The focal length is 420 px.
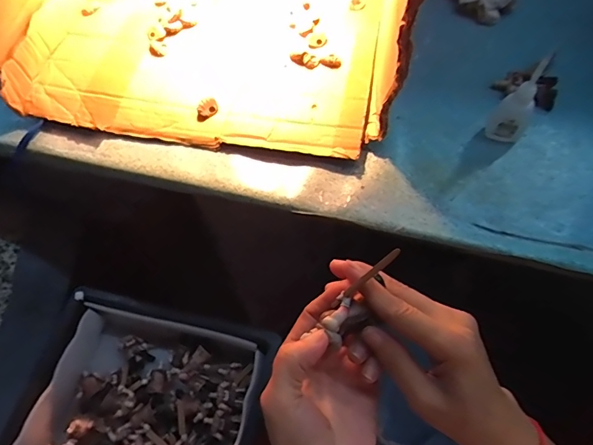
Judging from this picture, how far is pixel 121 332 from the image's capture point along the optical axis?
0.641 meters

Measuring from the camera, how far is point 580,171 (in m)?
0.398

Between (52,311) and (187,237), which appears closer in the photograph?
(52,311)

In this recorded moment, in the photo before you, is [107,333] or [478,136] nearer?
[478,136]

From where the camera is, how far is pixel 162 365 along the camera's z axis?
24.14 inches

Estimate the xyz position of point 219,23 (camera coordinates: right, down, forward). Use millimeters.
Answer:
(-89, -229, 483)

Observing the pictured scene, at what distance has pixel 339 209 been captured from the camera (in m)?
0.393

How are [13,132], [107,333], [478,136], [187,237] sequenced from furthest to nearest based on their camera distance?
[187,237] → [107,333] → [13,132] → [478,136]

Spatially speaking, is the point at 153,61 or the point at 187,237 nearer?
the point at 153,61

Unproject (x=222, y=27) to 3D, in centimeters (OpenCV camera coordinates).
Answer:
(-8.6, -22.6, 48.4)

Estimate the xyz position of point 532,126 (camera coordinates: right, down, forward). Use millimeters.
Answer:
(234, -95, 416)

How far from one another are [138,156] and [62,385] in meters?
0.365

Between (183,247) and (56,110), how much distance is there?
0.350 metres

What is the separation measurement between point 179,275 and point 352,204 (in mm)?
456

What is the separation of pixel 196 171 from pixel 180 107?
7.7cm

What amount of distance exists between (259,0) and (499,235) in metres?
0.376

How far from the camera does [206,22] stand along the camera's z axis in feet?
1.586

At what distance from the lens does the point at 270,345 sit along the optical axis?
0.563 metres

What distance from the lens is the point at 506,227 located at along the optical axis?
37.6 cm

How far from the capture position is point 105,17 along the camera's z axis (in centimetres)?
49.9

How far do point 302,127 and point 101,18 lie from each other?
0.948 feet

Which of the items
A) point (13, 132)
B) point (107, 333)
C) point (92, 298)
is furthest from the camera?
point (107, 333)

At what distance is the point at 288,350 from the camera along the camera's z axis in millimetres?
235
